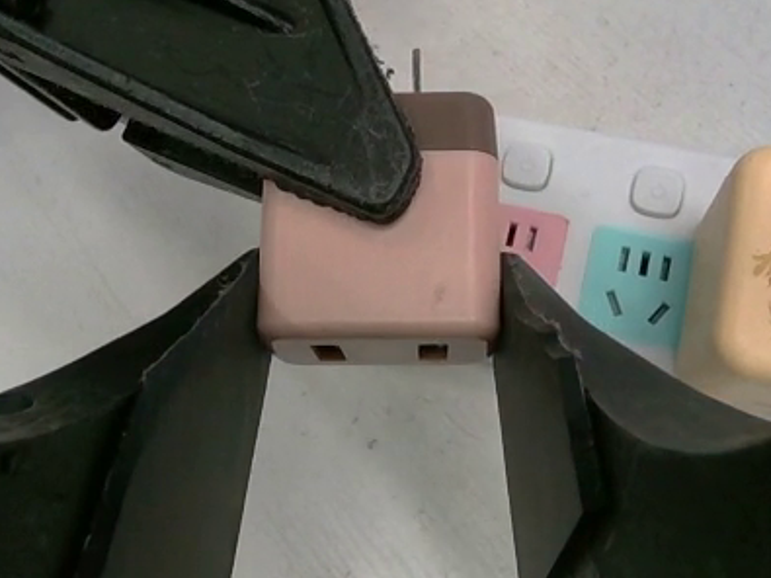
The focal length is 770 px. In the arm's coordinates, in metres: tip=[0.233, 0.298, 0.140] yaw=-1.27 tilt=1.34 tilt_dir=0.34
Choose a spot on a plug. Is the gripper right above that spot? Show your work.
Plug: pixel (352, 291)
Going straight down, the gripper lands at: (384, 272)
Error right in the image: about -0.001 m
Error up in the image: about -0.010 m
Image right, in the arm's axes = (cos(yaw), sin(yaw)) = (cos(-1.27), sin(-1.27)) = (0.296, -0.955)
Image up, in the arm's axes = (-sin(yaw), cos(yaw)) = (0.955, 0.296)
Move = error right * image right + error up * image up = -0.001 * (0.296, -0.955) + (-0.010) * (0.955, 0.296) = (-0.010, -0.002) m
New position = tip + move = (0.233, 0.298) + (-0.010, -0.002) = (0.223, 0.296) m
Distance to move = sqrt((-0.010)^2 + (-0.002)^2) = 0.010 m
Lined up (within 0.02 m)? 0.010 < 0.02, so yes
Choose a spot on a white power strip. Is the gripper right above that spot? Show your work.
White power strip: pixel (578, 174)
Going straight down, the gripper lands at: (384, 272)
Error right in the image: about 0.045 m
Error up in the image: about 0.063 m
Image right, in the arm's axes = (cos(yaw), sin(yaw)) = (cos(-1.27), sin(-1.27)) = (0.296, -0.955)
Image up, in the arm's axes = (-sin(yaw), cos(yaw)) = (0.955, 0.296)
Move = error right * image right + error up * image up = 0.045 * (0.296, -0.955) + 0.063 * (0.955, 0.296) = (0.073, -0.024) m
New position = tip + move = (0.233, 0.298) + (0.073, -0.024) = (0.306, 0.274) m
Distance to move = sqrt(0.073^2 + (-0.024)^2) = 0.077 m
Lined up (within 0.02 m)? 0.077 >= 0.02, so no
